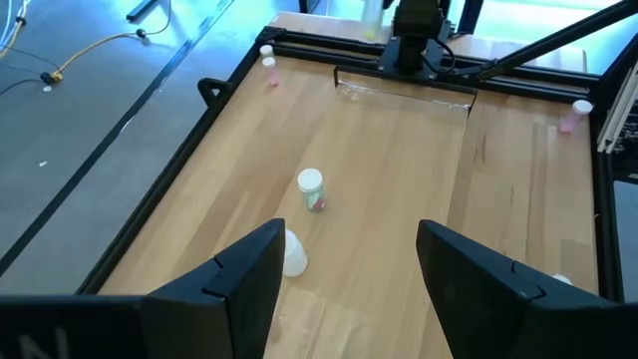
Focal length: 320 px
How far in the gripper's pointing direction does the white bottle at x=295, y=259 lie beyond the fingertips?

180 millimeters.

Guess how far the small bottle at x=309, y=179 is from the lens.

345 millimeters.

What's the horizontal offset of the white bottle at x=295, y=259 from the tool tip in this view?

Left: 37 millimeters.

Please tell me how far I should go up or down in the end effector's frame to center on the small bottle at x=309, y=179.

Down: 59 millimeters.

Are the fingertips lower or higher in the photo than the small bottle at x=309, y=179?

Lower.

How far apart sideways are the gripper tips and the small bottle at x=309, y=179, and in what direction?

Left: 24 millimeters.

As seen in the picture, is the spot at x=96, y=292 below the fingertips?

Yes.

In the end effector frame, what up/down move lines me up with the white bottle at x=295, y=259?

Down: 127 millimeters.

